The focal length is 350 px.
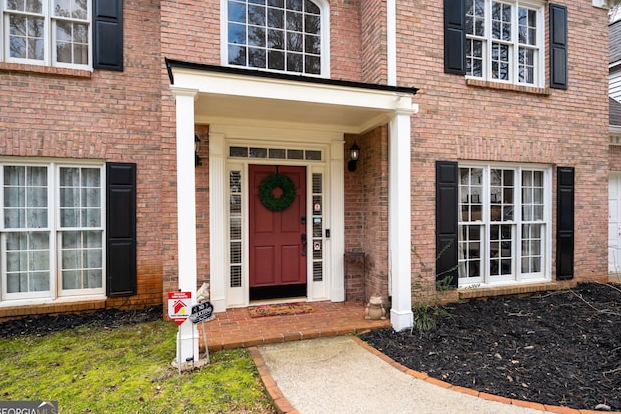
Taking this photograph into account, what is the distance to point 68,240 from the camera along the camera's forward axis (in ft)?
16.6

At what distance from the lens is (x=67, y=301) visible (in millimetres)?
4973

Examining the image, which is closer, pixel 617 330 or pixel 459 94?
pixel 617 330

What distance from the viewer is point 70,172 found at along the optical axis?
5.05 meters

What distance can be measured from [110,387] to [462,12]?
6.47 meters

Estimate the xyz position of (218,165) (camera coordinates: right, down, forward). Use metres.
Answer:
(-1.29, -0.58, 4.93)

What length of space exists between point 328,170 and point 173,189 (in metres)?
2.27

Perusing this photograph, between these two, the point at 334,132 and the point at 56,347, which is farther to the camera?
the point at 334,132

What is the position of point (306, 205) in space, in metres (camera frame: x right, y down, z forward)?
(-0.06, -0.02, 5.47)

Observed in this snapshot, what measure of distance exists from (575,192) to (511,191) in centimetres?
130

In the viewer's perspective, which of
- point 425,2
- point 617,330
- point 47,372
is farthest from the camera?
point 425,2

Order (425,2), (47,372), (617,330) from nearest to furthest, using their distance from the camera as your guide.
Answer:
(47,372), (617,330), (425,2)

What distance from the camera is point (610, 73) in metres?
9.60

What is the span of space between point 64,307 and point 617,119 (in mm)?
10753

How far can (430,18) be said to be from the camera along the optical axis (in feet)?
16.9

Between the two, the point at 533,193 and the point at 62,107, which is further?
the point at 533,193

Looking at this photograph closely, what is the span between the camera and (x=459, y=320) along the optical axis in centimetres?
462

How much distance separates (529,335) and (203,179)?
4.59 m

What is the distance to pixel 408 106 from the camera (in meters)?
4.33

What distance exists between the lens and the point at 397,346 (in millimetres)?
3944

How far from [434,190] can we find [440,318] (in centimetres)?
179

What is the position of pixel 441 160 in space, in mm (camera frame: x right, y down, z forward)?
(1934, -686, 5164)

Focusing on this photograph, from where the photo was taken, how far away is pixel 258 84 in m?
3.79
